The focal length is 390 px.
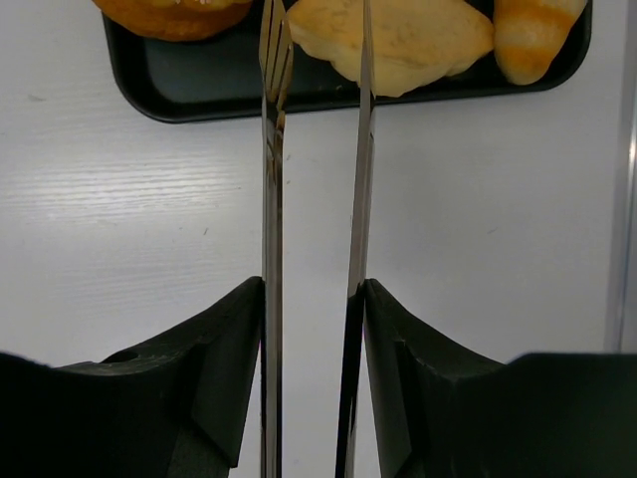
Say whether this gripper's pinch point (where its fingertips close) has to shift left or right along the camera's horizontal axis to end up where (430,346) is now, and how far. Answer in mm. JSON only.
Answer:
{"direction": "right", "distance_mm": 28}

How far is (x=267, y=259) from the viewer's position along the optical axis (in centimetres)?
31.5

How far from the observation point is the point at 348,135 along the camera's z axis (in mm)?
305

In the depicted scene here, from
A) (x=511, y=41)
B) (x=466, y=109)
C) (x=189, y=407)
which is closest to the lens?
(x=189, y=407)

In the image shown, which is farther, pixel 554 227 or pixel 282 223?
pixel 554 227

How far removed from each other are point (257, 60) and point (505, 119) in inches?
7.95

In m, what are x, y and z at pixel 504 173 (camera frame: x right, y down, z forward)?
(0.148, -0.052, 0.325)

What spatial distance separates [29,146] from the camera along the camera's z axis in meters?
0.283

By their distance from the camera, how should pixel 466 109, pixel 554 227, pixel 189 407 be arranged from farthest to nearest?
pixel 554 227 → pixel 466 109 → pixel 189 407

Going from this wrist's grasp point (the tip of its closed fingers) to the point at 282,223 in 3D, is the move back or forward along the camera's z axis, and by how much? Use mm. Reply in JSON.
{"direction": "forward", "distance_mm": 164}

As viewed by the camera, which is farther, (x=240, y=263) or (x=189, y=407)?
(x=240, y=263)

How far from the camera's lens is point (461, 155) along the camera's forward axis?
31.8cm

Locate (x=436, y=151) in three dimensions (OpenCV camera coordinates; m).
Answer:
(0.088, -0.068, 0.315)

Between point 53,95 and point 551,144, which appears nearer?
point 53,95

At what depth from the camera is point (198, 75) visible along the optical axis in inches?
11.17

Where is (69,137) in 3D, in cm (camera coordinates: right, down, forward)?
(-19.0, -7.2, 28.5)

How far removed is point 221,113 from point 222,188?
0.186 feet

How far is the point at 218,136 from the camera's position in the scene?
29.5 centimetres

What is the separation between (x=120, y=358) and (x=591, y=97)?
0.384m

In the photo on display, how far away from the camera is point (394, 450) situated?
0.082 metres

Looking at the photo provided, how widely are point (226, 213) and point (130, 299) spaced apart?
0.105 m

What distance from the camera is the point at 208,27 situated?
0.253m

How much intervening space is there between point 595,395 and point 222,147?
0.970 feet

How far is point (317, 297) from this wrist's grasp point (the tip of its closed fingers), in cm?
18.2

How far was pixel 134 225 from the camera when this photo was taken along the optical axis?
0.990ft

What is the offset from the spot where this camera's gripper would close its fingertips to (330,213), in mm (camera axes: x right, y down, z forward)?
(9, -37, 167)

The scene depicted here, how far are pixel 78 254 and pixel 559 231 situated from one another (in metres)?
0.401
